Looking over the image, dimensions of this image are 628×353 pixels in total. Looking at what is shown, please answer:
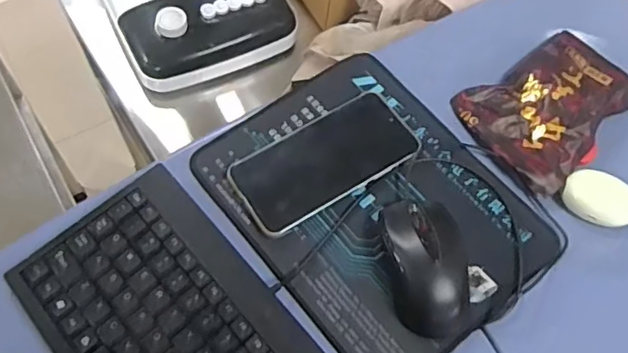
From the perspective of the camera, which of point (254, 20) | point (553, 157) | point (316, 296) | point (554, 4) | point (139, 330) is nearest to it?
point (139, 330)

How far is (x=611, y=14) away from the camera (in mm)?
603

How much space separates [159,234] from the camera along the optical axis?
42.0 cm

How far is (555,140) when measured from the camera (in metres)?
0.531

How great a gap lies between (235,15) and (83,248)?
53.2 cm

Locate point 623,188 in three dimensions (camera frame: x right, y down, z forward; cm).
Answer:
(27.4, 1.1, 51.7)

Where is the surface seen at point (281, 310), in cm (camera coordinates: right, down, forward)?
(-2.4, 9.9, 40.6)

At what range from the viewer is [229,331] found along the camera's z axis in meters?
0.392

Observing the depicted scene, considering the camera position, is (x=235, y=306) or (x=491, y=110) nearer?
(x=235, y=306)

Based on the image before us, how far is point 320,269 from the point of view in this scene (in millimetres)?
445

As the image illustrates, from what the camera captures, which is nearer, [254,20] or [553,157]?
[553,157]

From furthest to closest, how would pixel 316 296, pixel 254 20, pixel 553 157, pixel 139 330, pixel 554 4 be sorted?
pixel 254 20, pixel 554 4, pixel 553 157, pixel 316 296, pixel 139 330

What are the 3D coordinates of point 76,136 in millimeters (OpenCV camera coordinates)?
(-639, -107, 1466)

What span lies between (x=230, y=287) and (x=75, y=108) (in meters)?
1.268

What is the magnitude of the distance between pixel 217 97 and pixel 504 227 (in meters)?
0.552

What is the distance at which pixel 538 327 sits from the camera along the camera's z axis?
44.3 centimetres

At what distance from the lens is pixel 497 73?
563mm

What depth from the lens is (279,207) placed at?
1.497 ft

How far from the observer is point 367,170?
47.7 centimetres

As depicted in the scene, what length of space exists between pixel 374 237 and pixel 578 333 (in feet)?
0.565

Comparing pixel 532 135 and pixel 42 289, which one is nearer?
pixel 42 289

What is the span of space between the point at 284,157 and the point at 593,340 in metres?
0.283

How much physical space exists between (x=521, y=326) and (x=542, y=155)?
0.541ft
